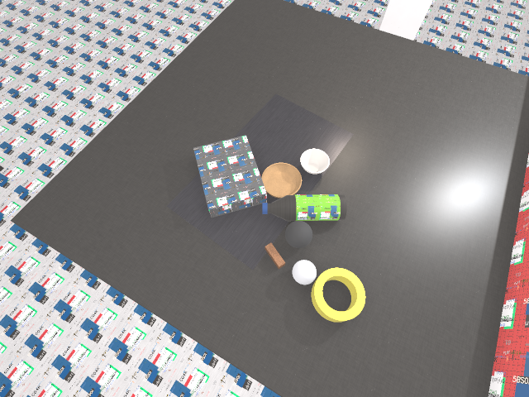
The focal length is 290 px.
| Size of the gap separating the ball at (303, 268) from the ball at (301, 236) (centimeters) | 3.0 cm |
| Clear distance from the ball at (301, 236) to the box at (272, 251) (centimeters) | 3.3 cm |
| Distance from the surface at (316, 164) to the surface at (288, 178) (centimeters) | 9.6 cm |
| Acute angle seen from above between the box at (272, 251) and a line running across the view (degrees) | 57 deg |
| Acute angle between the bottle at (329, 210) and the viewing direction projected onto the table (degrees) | 90 deg |
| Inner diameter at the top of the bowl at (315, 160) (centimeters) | 7.5 cm |
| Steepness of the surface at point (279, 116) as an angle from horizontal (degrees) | 0 deg |
